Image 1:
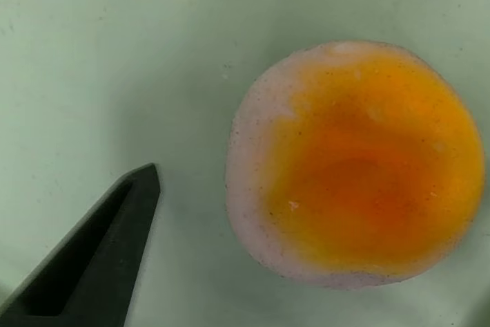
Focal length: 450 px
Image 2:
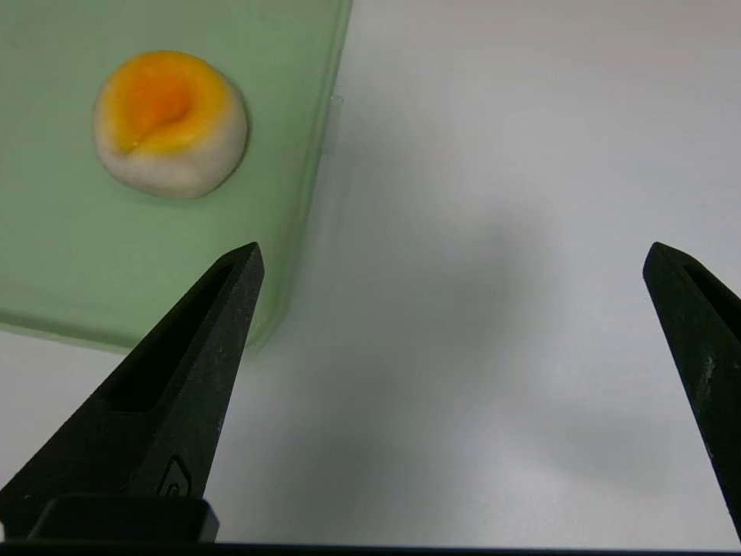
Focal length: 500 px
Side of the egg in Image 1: right.
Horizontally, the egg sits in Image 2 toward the left.
